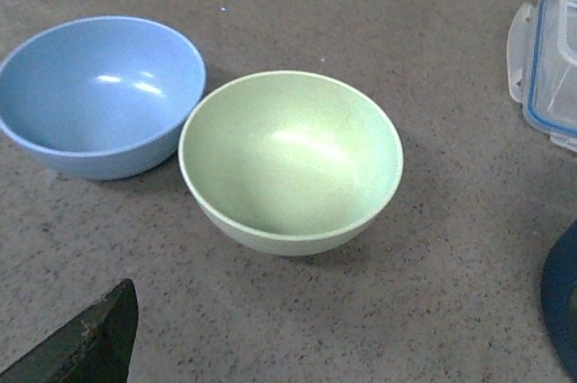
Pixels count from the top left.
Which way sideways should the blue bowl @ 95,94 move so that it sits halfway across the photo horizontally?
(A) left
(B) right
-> B
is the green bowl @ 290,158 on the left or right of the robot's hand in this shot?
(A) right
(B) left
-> B
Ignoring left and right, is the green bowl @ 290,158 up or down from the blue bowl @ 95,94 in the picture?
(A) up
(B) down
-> B
